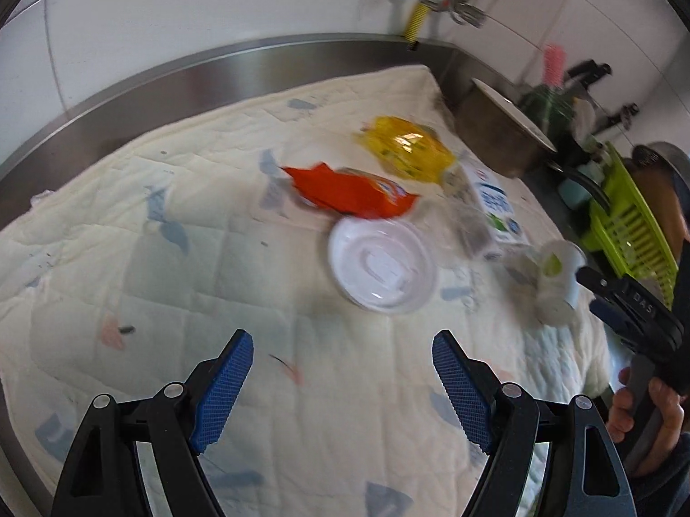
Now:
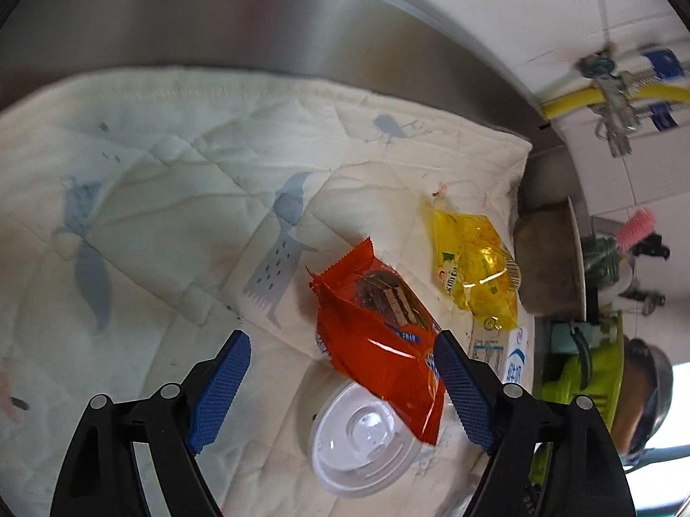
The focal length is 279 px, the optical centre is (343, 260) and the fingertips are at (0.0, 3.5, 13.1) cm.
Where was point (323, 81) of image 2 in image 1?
[248, 99]
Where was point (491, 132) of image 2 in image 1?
[376, 73]
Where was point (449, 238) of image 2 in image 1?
[381, 145]
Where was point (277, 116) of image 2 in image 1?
[238, 126]
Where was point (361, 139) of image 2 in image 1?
[291, 120]
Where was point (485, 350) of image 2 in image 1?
[459, 197]
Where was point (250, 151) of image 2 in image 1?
[235, 149]
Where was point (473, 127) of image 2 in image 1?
[357, 78]
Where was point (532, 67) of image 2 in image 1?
[366, 19]
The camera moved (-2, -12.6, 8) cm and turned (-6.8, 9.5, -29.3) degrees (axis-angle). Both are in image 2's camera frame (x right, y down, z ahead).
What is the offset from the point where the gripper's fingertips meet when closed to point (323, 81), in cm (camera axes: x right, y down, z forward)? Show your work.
Same point in image 1: (248, 99)
Lens distortion: too large to triangulate
Depth by eye ≈ 11.1 cm
Right of the camera ≈ -0.9 cm
Down from the camera ≈ -8.4 cm
From the fingertips = (right, down, depth) - fingertips = (-0.9, -8.4, 11.1) - (0.0, 3.5, 13.1) = (-0.9, -11.9, -2.0) cm
Between the fingers? no
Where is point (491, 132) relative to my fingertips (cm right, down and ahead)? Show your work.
Same point in image 1: (376, 73)
Lens distortion: too large to triangulate
Depth by eye ≈ 22.8 cm
Right of the camera ≈ 14.9 cm
Down from the camera ≈ -12.9 cm
From the fingertips = (right, down, depth) - fingertips = (14.9, -12.9, 22.8) - (0.0, 3.5, 13.1) = (14.9, -16.4, 9.7) cm
Between the fingers? no
